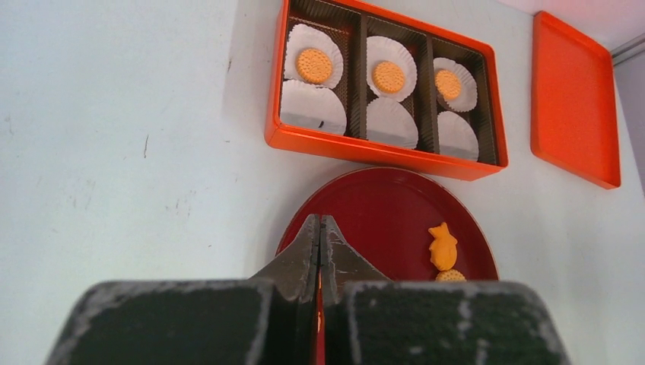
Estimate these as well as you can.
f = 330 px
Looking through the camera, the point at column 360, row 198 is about 0.408 m away.
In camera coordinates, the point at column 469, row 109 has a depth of 0.485 m.
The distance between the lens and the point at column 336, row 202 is 0.395 m.
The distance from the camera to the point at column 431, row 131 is 0.425 m.
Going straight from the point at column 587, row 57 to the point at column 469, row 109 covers 0.411 m.
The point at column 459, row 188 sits 0.473 m from the camera.
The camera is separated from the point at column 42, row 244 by 0.292 m.
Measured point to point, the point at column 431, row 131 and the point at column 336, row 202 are 0.157 m apart.
